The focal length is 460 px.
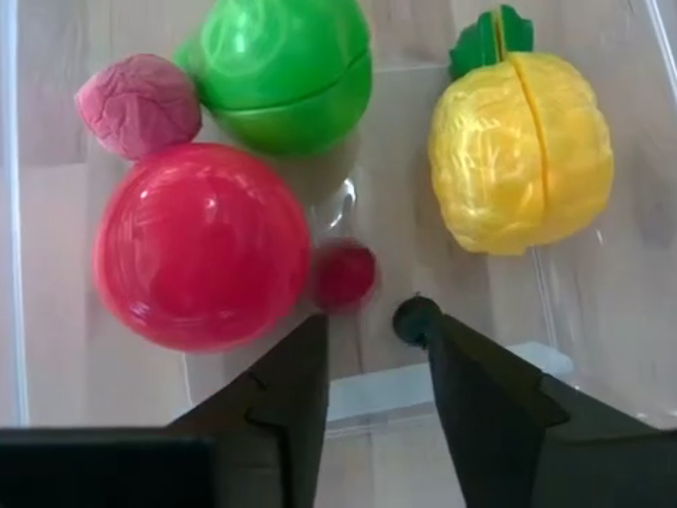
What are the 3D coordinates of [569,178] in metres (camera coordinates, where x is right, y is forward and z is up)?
(0.059, 0.116, 0.019)

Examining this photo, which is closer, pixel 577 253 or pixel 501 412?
pixel 501 412

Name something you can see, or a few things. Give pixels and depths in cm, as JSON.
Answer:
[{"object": "yellow fruit", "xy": [519, 151], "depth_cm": 11.4}, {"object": "green fruit", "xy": [284, 71], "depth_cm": 11.3}, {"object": "red ball", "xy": [199, 244], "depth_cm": 10.4}, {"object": "tiny red berry", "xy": [343, 275], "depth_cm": 14.3}]

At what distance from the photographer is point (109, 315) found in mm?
151

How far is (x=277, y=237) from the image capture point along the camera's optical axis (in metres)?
0.111

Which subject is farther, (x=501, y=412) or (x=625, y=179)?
(x=625, y=179)

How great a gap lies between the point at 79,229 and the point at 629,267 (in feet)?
0.628

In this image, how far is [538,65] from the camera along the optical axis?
12.3 centimetres

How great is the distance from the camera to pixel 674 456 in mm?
37

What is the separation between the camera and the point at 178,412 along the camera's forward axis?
14.6cm

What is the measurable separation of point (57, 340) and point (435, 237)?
0.426 feet

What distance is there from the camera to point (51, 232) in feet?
0.507

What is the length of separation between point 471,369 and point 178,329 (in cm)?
6.6

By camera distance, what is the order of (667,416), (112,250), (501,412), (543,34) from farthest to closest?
1. (543,34)
2. (667,416)
3. (112,250)
4. (501,412)

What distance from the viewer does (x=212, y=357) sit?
0.149 m

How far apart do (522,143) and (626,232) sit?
0.250ft

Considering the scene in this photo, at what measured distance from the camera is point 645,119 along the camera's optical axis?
169 millimetres

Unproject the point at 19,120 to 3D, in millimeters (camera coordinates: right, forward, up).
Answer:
(-112, 161, 47)
